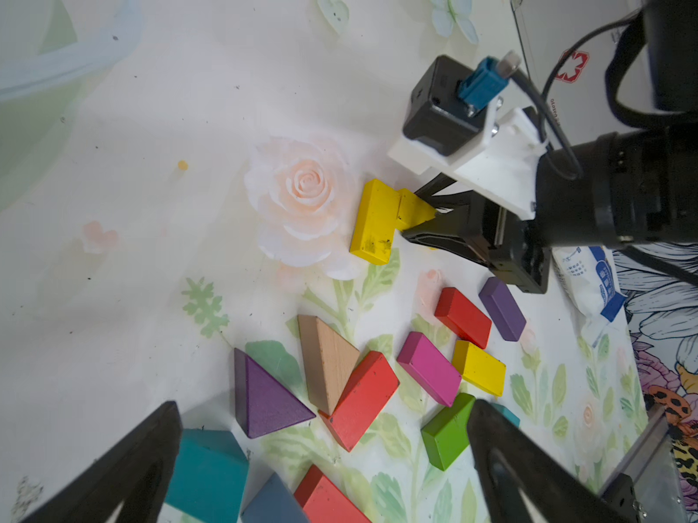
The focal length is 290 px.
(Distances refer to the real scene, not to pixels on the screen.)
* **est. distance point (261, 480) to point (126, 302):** 13 cm
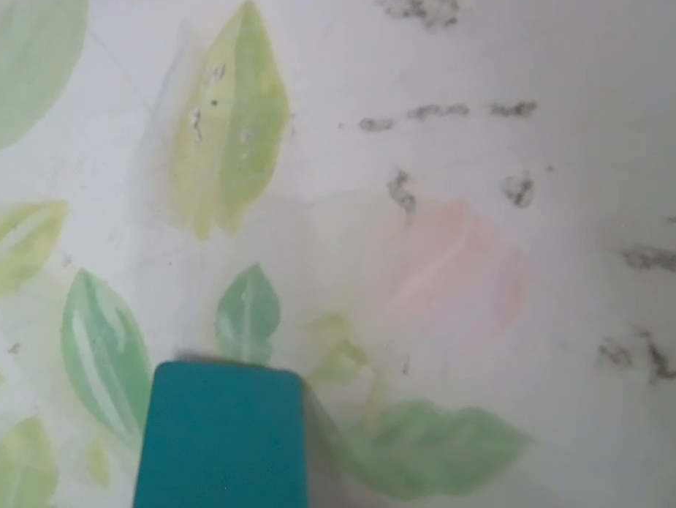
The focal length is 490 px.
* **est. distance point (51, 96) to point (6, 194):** 2 cm
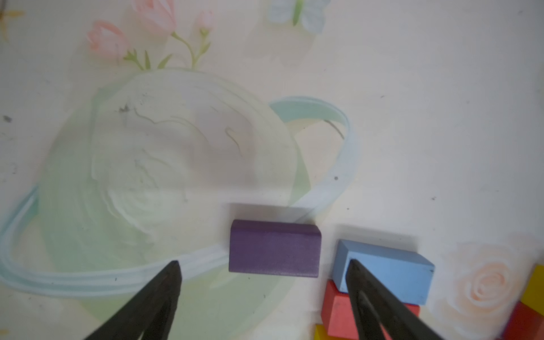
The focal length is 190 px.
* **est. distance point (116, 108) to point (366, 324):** 18 cm
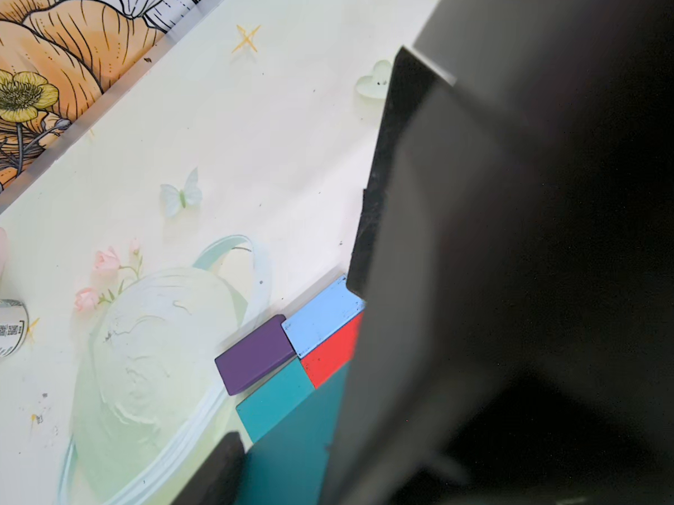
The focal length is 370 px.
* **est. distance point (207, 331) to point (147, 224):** 11 cm
